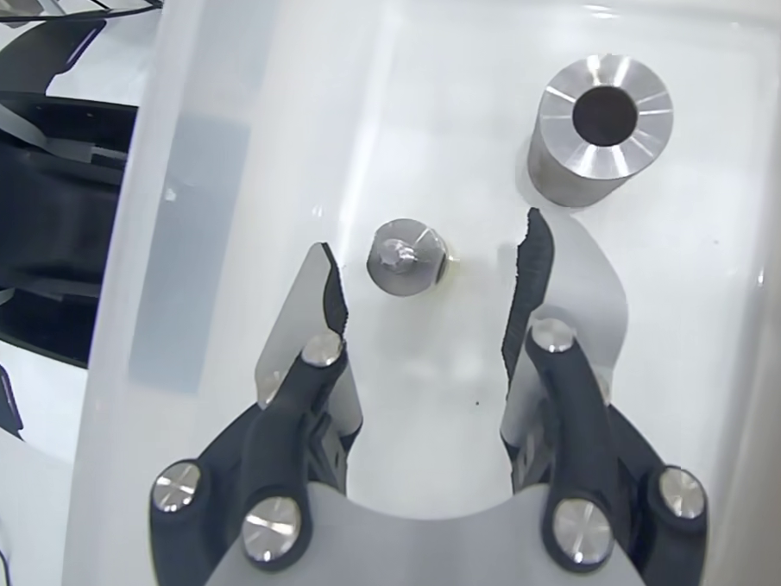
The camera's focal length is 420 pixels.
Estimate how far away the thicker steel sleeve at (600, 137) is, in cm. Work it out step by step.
Real size ≈ 3.8 cm
Edge pixels: (556, 74), (629, 178)
Size in the image = √((629 − 556)² + (178 − 74)²) = 127 px
Distance = focal length × real size / size in the image = 420 × 3.8 / 127 = 12.6 cm
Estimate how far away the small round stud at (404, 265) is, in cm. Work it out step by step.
Real size ≈ 2.5 cm
Edge pixels: (395, 296), (419, 222)
Size in the image = √((419 − 395)² + (296 − 222)²) = 78 px
Distance = focal length × real size / size in the image = 420 × 2.5 / 78 = 13.5 cm
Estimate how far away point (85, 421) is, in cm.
8.6
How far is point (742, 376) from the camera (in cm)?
15.2
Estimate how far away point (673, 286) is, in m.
0.159
